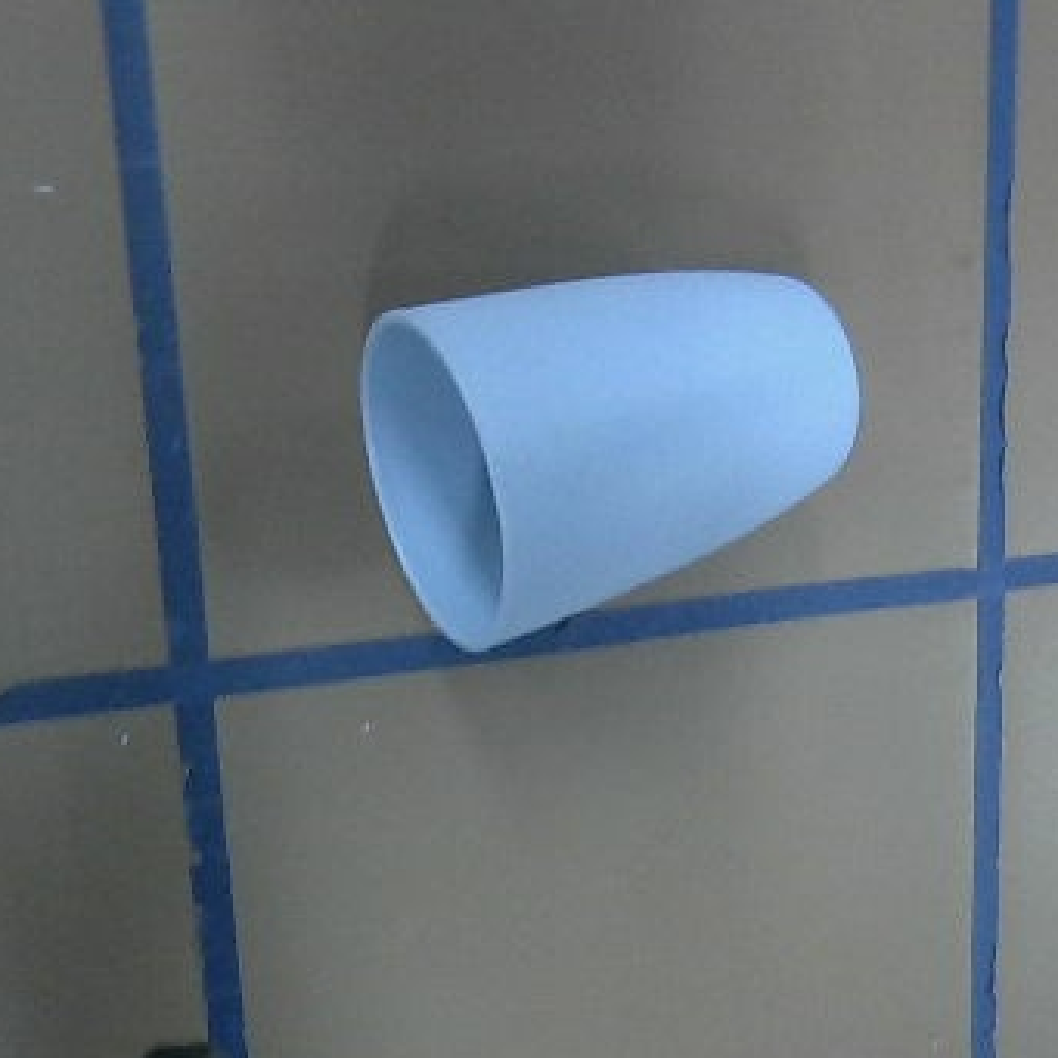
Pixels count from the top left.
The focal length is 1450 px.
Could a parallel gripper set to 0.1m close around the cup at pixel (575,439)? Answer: yes
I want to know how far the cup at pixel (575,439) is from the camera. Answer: 30.7cm
